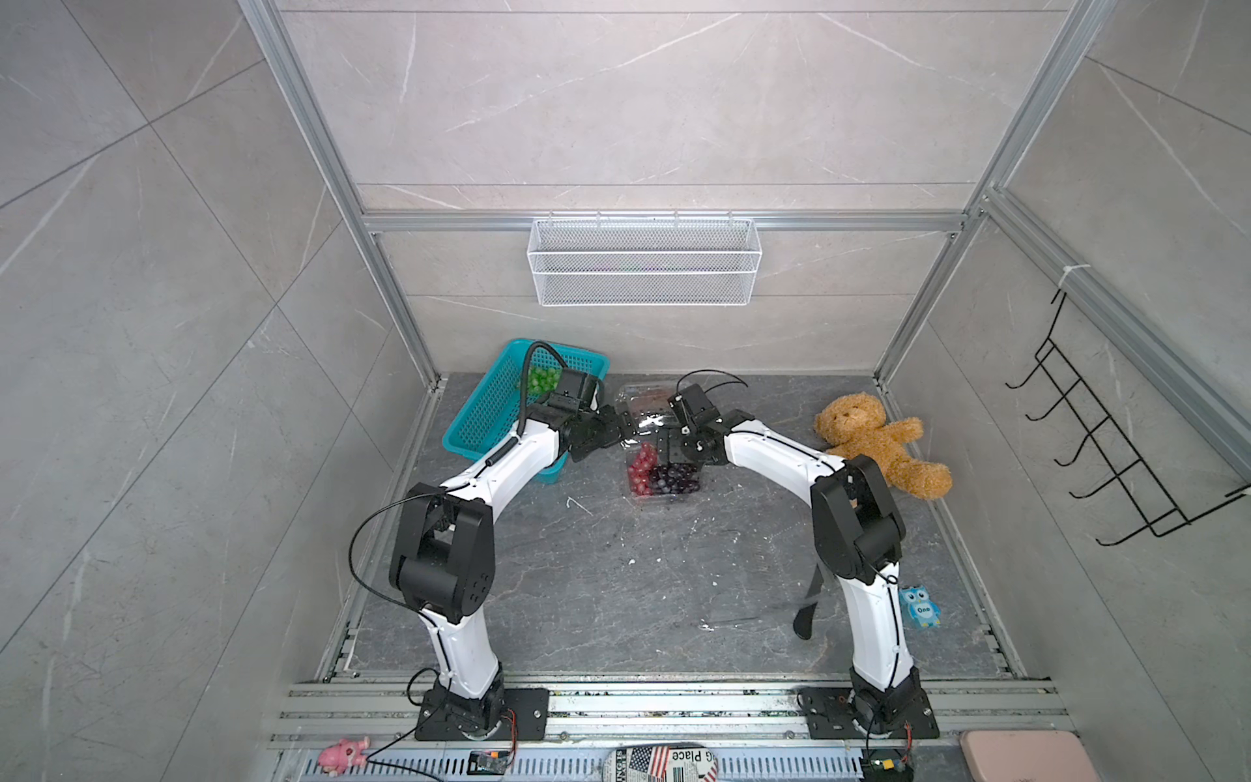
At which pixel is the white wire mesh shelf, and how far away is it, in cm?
(575, 268), 95.5 cm
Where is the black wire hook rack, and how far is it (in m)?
(1144, 506), 0.624 m
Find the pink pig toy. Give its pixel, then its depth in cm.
(335, 759), 69.4 cm
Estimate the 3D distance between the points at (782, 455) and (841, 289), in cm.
61.6
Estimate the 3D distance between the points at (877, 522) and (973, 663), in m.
0.471
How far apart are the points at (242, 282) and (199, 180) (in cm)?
13.4
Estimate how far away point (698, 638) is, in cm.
83.0
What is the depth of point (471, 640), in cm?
57.9
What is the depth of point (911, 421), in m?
0.972
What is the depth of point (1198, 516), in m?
0.547
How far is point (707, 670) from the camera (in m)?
0.798
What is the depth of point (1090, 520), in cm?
72.0
